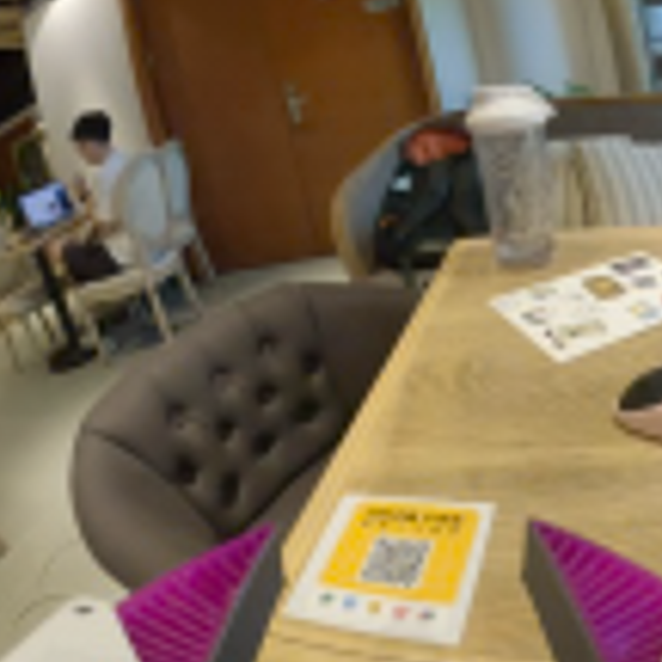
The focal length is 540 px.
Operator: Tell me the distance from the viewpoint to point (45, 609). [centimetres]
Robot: 117.9 centimetres.
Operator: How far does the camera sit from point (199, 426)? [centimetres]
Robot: 72.5 centimetres.
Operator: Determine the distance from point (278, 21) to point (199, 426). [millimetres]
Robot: 2992 millimetres.
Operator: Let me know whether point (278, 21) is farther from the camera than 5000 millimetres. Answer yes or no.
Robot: No.
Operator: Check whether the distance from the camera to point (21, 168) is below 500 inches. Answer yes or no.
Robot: Yes.
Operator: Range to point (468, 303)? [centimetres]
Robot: 57.0 centimetres.
